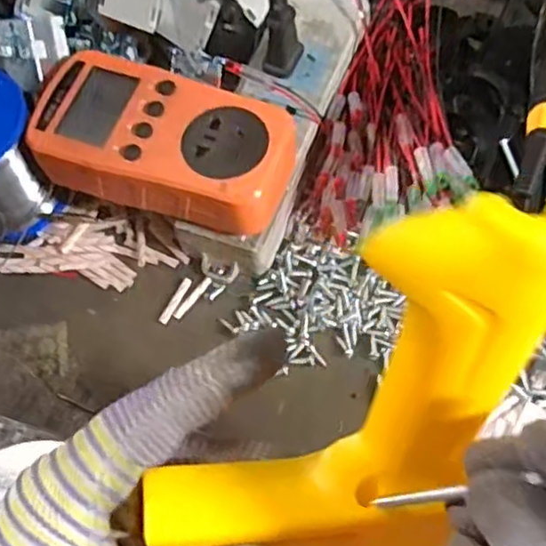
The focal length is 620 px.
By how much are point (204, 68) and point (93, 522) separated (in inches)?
10.49

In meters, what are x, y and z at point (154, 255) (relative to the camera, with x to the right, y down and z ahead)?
(-0.068, -0.008, 0.364)

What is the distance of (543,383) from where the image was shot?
317mm

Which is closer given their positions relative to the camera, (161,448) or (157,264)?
(161,448)

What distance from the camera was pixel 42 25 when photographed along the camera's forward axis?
0.356 metres

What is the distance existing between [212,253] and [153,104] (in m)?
0.080

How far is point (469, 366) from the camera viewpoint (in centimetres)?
14.8

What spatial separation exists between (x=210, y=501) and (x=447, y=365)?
9.0cm

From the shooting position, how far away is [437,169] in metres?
0.348

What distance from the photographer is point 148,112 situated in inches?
12.93

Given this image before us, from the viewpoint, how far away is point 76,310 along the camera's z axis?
352 millimetres

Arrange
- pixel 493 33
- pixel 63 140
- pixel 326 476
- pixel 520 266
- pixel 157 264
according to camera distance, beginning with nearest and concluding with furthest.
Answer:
pixel 520 266 → pixel 326 476 → pixel 63 140 → pixel 157 264 → pixel 493 33

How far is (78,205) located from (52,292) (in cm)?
5.7

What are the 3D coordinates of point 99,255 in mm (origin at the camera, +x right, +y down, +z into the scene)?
(-100, -8, 365)

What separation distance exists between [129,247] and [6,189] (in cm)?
6.9

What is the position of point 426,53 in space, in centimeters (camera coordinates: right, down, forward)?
(8.8, -12.1, 37.9)

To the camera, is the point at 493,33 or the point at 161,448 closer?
the point at 161,448

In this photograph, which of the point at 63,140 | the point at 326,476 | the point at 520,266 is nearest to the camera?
the point at 520,266

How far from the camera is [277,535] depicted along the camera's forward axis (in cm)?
18.5

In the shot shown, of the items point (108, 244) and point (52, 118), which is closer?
point (52, 118)

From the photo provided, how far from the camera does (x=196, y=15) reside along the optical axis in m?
0.376

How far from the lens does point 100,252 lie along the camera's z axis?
0.367m

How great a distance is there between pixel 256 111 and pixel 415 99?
100mm
